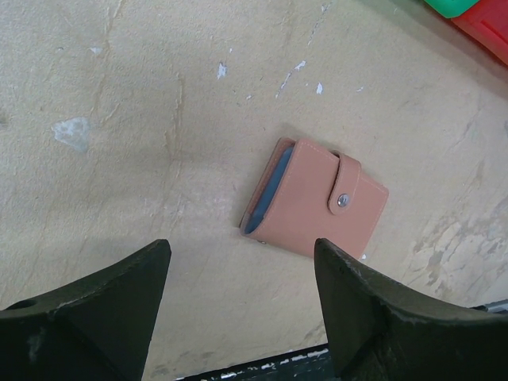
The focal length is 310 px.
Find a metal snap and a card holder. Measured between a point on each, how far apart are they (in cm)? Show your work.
Metal snap: at (343, 202), depth ≈ 21.8 cm
Card holder: at (325, 198), depth ≈ 21.5 cm
Offset across the image ≈ 1.3 cm
Depth offset = 21.8 − 21.5 = 0.3 cm
Straight-line distance = √(offset across the image² + depth offset²) = √(1.3² + 0.3²) = 1.3 cm
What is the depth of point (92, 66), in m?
0.148
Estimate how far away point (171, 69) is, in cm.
16.4
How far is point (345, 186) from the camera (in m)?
0.216
